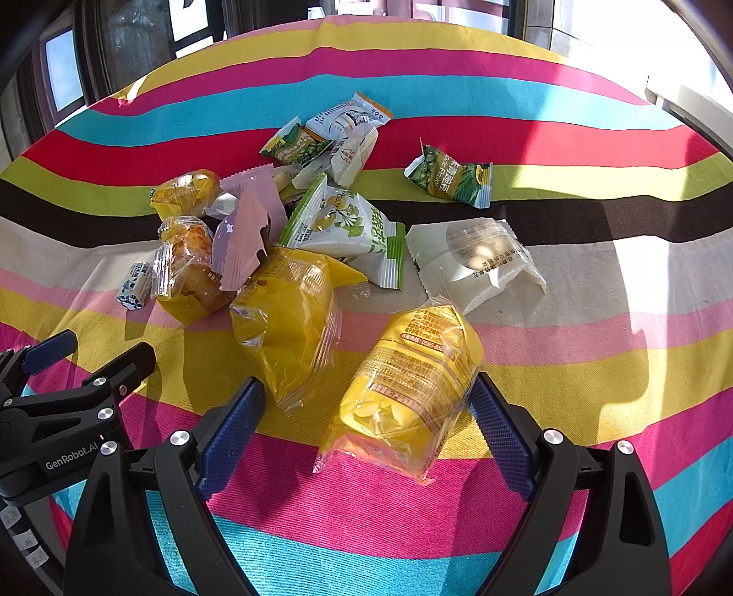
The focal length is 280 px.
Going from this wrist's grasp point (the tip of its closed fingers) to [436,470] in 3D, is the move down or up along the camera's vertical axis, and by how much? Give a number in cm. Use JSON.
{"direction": "down", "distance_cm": 2.9}

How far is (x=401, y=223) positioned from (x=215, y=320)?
0.13 m

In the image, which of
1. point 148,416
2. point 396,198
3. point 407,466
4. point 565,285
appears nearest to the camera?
point 407,466

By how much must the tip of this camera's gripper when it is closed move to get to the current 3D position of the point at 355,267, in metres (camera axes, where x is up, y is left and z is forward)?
(0.057, 0.007, 0.020)

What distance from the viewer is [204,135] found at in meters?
0.24

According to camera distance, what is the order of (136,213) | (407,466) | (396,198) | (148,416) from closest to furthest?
(407,466), (148,416), (396,198), (136,213)

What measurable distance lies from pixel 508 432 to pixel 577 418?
0.07 meters

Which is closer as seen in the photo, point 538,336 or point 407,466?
point 407,466

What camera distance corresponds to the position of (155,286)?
103 mm

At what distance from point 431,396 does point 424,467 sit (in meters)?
0.03

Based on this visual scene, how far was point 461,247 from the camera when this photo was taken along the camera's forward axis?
0.492 ft

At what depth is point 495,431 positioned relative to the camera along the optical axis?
0.08 meters

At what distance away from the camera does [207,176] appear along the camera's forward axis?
185mm

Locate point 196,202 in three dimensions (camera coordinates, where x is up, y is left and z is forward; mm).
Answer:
(82, 136, 185)

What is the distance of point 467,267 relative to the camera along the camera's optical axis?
0.473 ft

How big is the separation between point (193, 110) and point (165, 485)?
0.38 metres

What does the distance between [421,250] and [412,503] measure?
5.17 inches

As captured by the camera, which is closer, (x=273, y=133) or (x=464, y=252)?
(x=464, y=252)

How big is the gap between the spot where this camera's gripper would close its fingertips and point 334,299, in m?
0.04

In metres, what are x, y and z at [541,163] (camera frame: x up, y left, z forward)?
(0.124, -0.153, 0.190)

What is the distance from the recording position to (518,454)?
0.216ft

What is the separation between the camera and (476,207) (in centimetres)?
18.8

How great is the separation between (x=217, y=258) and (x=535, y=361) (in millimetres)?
155

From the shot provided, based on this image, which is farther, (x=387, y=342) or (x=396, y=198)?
(x=396, y=198)

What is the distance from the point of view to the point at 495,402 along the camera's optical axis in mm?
86

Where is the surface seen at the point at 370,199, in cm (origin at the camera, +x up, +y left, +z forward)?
(8.0, -0.3, 20.3)

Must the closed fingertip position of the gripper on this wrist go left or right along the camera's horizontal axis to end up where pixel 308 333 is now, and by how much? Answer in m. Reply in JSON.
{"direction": "left", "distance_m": 0.023}
